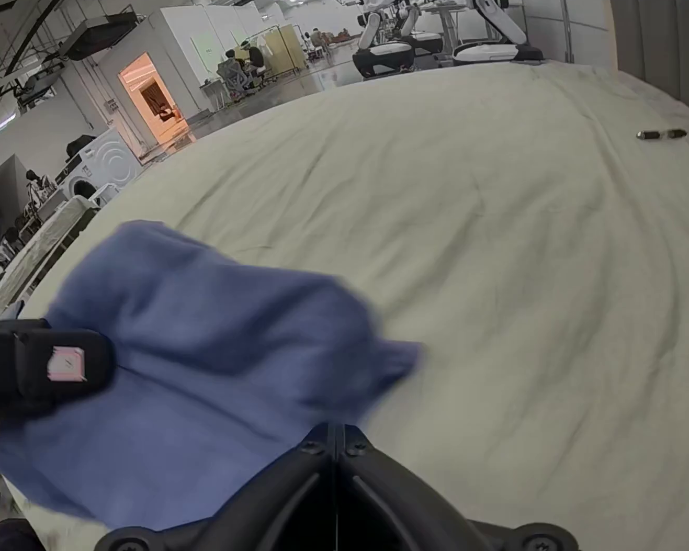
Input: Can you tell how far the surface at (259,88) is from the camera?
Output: Close to 600.1 centimeters.
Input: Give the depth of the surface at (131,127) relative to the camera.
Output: 579.4 centimeters, roughly.
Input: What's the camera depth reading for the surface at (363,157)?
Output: About 36.8 centimeters from the camera.
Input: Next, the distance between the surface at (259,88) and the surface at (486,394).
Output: 766.4 centimeters
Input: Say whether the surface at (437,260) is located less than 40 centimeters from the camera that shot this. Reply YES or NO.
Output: YES
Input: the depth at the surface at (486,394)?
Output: About 13.5 centimeters.
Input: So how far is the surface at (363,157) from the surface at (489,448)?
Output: Roughly 34.6 centimeters in a straight line.
